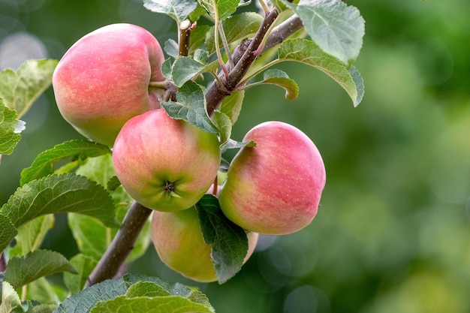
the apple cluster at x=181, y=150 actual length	18.3 cm
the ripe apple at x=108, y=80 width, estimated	7.6 cm
